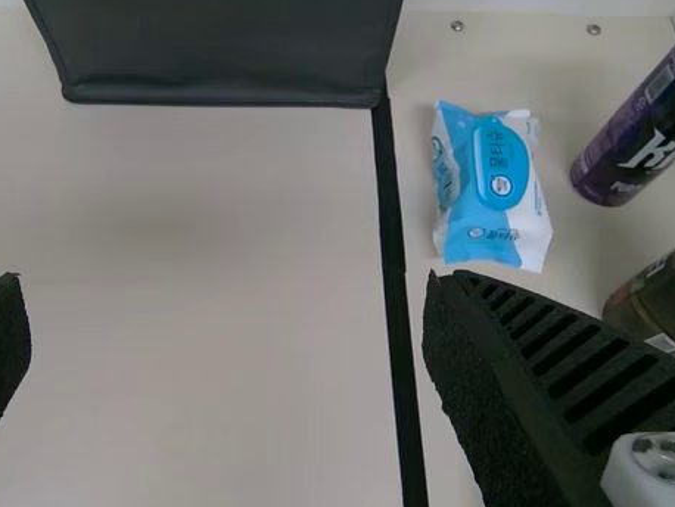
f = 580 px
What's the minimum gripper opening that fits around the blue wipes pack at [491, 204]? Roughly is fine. 0.08 m.
